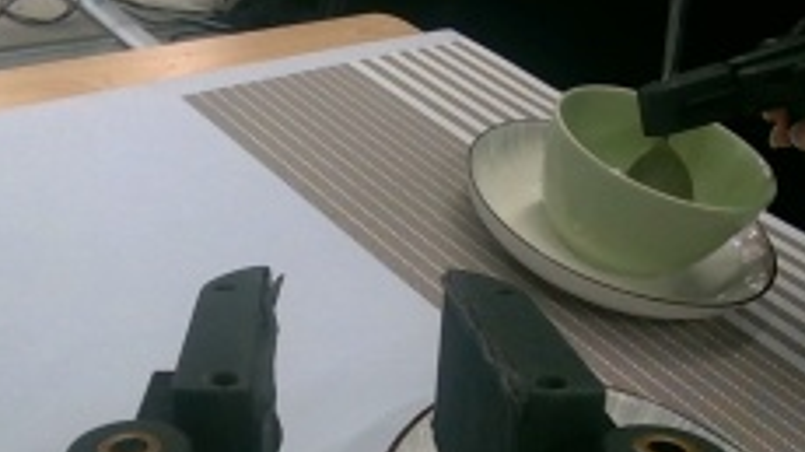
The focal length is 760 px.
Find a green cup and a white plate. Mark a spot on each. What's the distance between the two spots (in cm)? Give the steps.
Green cup: pixel (638, 233), depth ≈ 38.0 cm
White plate: pixel (733, 275), depth ≈ 42.0 cm
Difference across the image ≈ 7.3 cm
Depth difference = 42.0 − 38.0 = 4.0 cm
Straight-line distance = √(difference across the image² + depth difference²) = √(7.3² + 4.0²) = 8.3 cm
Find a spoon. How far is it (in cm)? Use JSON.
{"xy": [656, 162], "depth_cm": 43.4}
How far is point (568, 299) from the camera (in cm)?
40.8
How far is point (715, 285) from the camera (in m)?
0.415
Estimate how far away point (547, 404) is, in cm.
7.9
